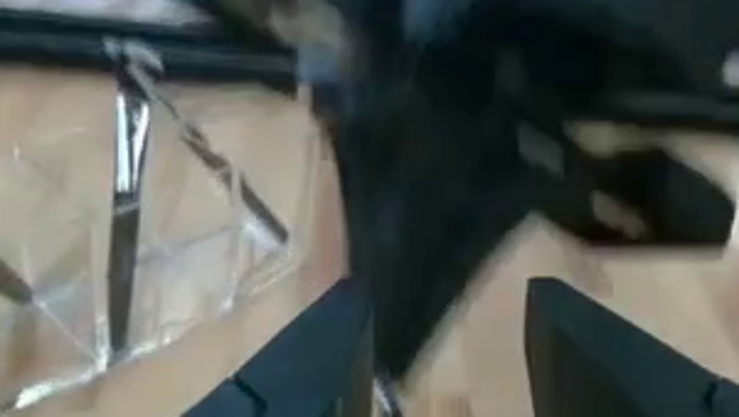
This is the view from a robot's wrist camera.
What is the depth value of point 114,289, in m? 0.343
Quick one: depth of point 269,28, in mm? 214
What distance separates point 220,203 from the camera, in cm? 45.7
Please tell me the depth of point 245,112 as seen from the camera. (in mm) 558
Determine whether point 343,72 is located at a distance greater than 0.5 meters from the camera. No.
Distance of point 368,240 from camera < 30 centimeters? Yes.
